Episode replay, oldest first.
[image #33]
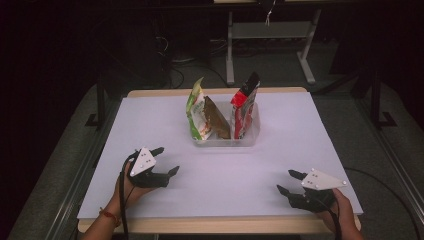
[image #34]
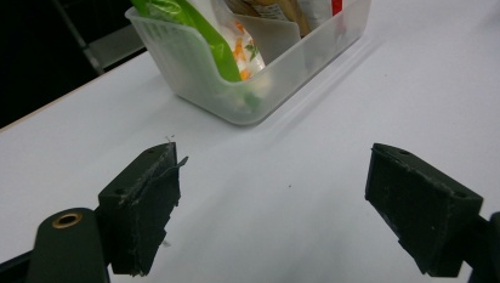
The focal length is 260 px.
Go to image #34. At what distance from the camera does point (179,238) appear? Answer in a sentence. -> The distance between the lens and point (179,238) is 17.3 centimeters.
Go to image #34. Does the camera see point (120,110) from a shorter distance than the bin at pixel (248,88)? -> no
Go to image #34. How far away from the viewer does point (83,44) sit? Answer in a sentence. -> Seen from the camera, point (83,44) lies at a depth of 134.8 centimeters.
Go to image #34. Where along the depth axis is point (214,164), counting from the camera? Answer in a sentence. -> The distance between the lens and point (214,164) is 21.2 centimeters.
